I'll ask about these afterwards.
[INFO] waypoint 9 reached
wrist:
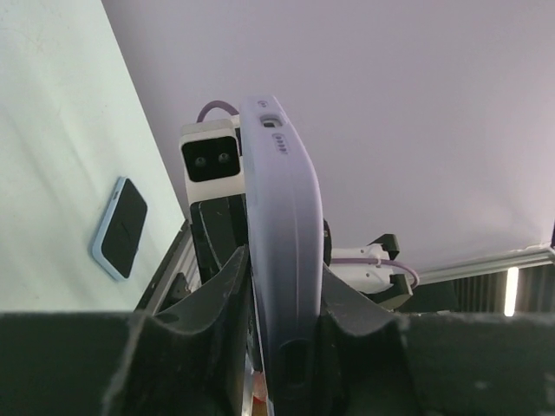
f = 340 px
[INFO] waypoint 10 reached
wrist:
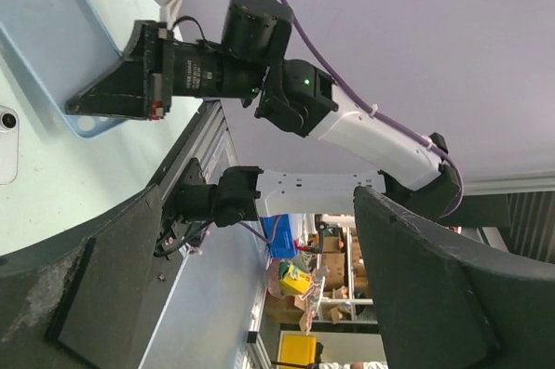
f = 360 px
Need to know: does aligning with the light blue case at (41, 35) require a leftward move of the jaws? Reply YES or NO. YES
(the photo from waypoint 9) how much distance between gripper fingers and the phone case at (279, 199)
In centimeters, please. Roughly 7.8 cm.
